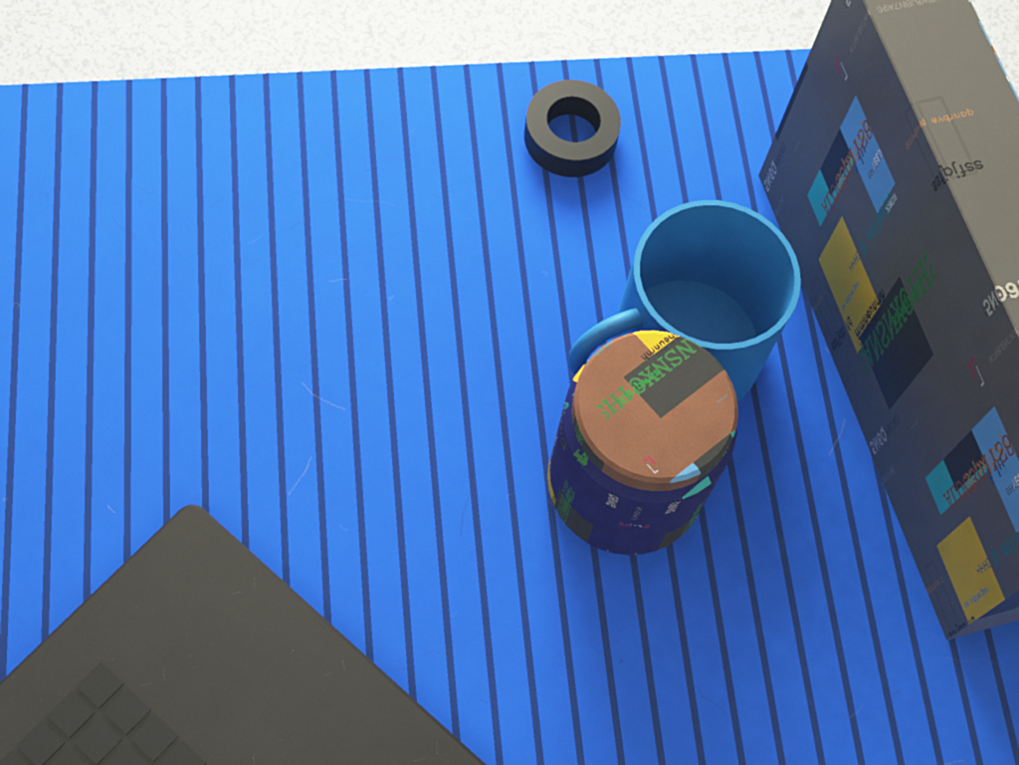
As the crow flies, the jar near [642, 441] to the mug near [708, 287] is 183 millimetres.
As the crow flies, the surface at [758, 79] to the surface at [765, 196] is 84 millimetres.
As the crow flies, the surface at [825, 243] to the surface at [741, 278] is 49 millimetres.
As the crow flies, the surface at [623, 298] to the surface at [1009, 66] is 1147 millimetres.
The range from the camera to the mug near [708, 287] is 822 millimetres.
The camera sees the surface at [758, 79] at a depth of 888 millimetres.
